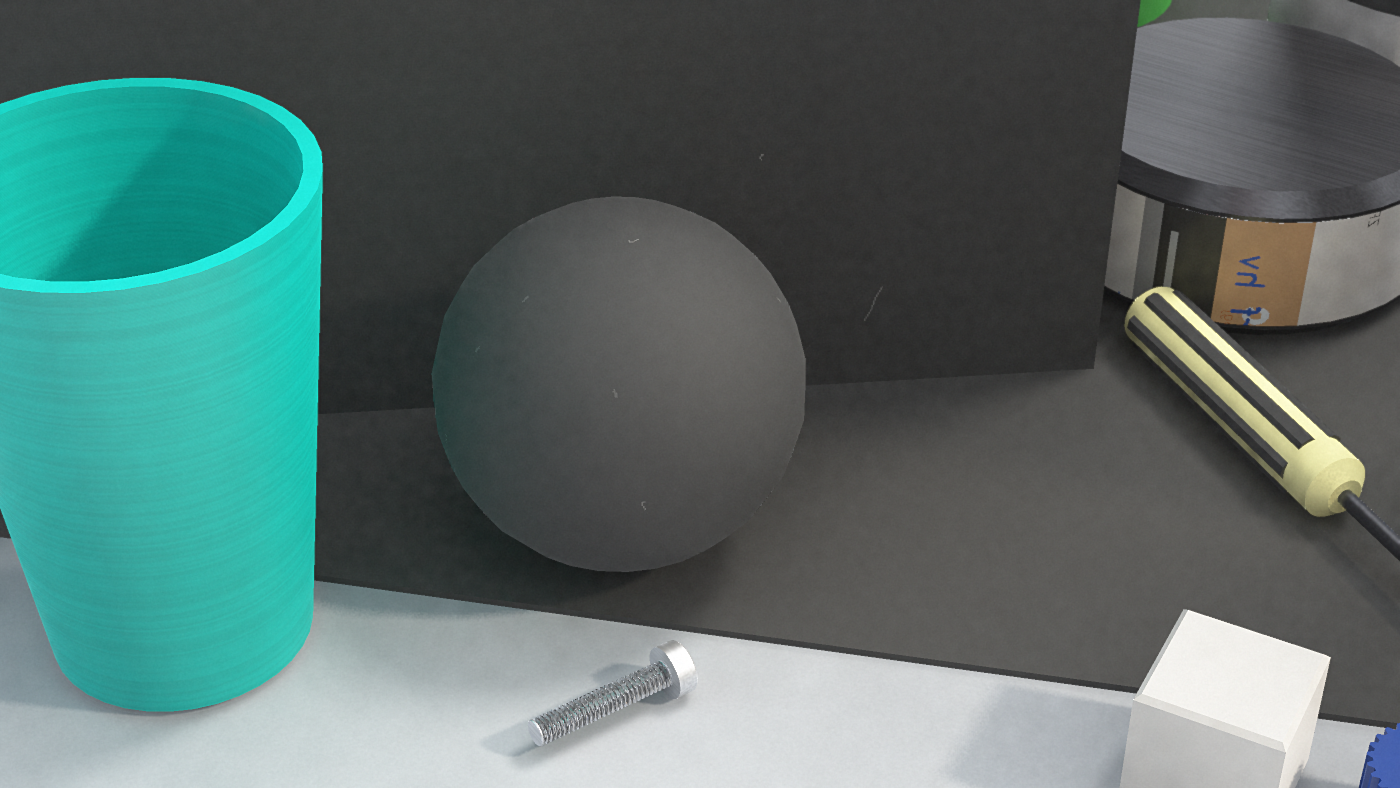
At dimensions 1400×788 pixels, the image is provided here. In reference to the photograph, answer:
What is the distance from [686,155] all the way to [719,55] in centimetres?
2.2

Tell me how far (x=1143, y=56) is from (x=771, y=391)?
0.542ft

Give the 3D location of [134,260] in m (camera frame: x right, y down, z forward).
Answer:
(-0.097, -0.023, 0.401)

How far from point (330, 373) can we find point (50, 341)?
12.1 cm

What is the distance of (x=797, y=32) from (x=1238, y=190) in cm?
10.4

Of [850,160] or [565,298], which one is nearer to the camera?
[565,298]

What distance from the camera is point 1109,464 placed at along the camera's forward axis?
455 mm

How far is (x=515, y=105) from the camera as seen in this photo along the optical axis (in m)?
0.431

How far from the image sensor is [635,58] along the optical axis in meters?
0.428

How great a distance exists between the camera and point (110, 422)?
1.158 feet

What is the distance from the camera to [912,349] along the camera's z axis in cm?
47.3

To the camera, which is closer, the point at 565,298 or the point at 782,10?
the point at 565,298

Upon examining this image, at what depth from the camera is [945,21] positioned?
431 millimetres

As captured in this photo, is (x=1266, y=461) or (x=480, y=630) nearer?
(x=480, y=630)

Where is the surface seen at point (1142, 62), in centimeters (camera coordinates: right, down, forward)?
(9.8, -7.3, 51.6)

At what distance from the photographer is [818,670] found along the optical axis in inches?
16.10

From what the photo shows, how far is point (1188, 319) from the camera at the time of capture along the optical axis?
1.546 feet
